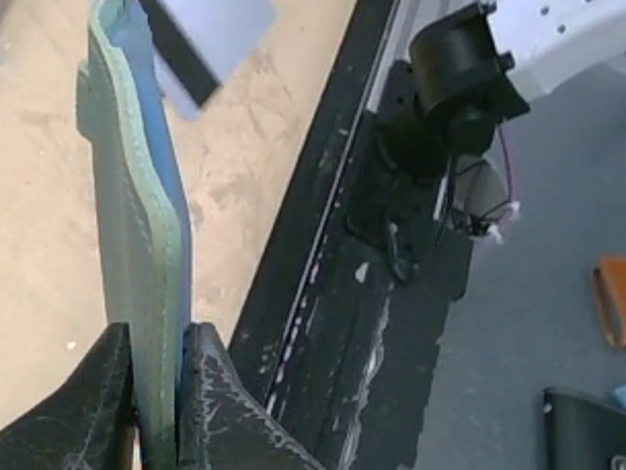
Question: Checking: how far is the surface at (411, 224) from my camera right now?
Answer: approx. 66.1 centimeters

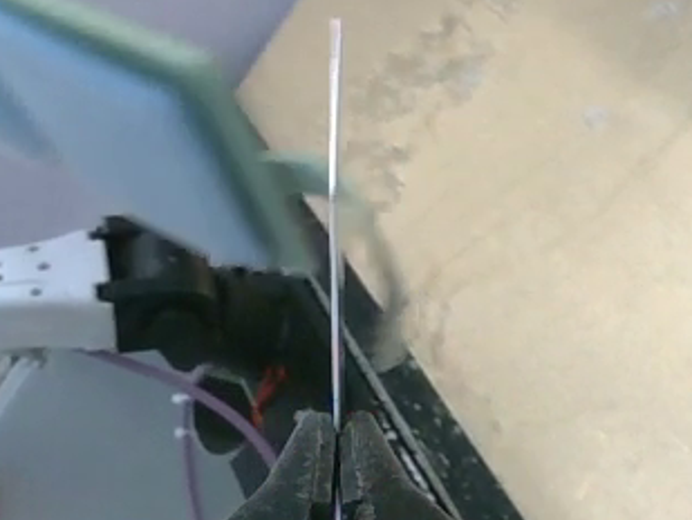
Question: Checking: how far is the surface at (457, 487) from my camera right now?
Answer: approx. 51.2 centimeters

